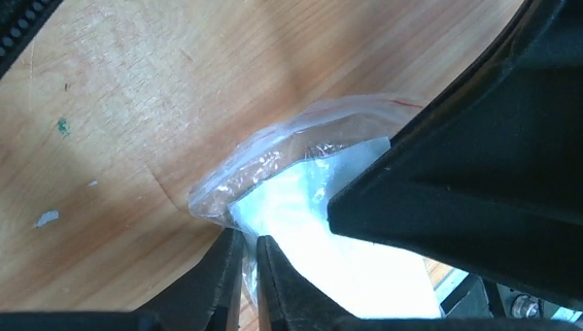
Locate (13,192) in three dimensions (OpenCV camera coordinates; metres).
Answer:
(-0.073, 0.007, 0.110)

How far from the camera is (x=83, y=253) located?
12.3 centimetres

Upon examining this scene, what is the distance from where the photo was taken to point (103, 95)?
11.9 cm

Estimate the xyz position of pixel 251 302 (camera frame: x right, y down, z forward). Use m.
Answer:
(-0.015, 0.050, 0.159)

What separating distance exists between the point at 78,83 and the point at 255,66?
5.4 cm

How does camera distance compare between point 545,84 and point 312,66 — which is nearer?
point 545,84

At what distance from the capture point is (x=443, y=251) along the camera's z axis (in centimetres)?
13.5

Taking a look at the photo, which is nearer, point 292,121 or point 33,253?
point 33,253

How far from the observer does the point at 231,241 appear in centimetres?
13.3

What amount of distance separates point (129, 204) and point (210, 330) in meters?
0.068

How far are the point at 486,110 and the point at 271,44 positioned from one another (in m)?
0.068

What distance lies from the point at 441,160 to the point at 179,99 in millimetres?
76

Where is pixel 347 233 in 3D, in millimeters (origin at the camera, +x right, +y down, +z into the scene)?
(18, 23, 150)

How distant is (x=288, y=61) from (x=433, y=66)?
69mm

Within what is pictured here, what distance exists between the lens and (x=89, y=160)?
4.71 inches

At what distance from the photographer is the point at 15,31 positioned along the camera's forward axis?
55 millimetres

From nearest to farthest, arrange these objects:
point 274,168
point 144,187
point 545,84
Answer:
1. point 545,84
2. point 144,187
3. point 274,168

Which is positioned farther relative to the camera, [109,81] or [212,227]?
[212,227]

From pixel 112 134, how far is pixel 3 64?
7.0 centimetres

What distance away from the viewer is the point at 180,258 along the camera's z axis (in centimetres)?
14.1

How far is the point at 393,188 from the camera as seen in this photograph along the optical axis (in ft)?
0.445

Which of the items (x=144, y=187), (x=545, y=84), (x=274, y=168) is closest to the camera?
(x=545, y=84)

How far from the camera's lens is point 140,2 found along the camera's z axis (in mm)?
120
